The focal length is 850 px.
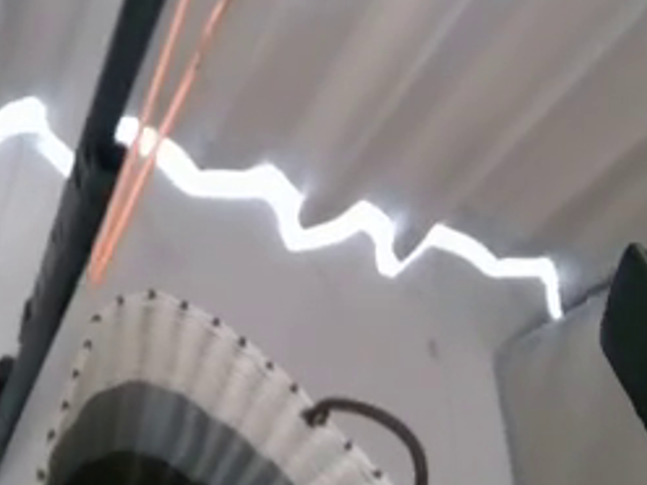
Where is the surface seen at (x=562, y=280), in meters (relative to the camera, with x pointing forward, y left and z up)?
(1.727, -0.460, -0.076)

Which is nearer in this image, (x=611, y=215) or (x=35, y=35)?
(x=35, y=35)

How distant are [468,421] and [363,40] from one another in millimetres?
668

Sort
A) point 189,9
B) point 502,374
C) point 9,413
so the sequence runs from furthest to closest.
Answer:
point 502,374
point 189,9
point 9,413

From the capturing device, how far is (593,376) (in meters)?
1.417

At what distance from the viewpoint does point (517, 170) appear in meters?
1.475

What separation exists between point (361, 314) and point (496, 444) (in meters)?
0.324

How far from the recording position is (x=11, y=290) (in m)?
1.220

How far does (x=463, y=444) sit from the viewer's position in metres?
1.462

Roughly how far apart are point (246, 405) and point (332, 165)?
0.678 meters

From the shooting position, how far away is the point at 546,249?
1680 millimetres

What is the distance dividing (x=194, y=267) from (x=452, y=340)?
19.66 inches

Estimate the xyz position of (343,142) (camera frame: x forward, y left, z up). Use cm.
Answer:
(144.7, -2.7, 16.7)

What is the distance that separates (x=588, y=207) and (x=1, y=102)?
3.351 feet

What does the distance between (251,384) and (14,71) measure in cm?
69.0

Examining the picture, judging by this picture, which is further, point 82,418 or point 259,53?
point 259,53

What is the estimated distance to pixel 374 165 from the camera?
1.479m

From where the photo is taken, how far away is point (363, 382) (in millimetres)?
1438

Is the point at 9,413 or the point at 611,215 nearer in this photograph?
the point at 9,413

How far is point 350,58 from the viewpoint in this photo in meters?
1.314

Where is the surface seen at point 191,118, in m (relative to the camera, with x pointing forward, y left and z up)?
(1.403, 0.221, 0.204)

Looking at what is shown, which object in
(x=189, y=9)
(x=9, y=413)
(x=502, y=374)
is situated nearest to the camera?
(x=9, y=413)

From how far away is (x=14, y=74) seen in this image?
4.144 ft
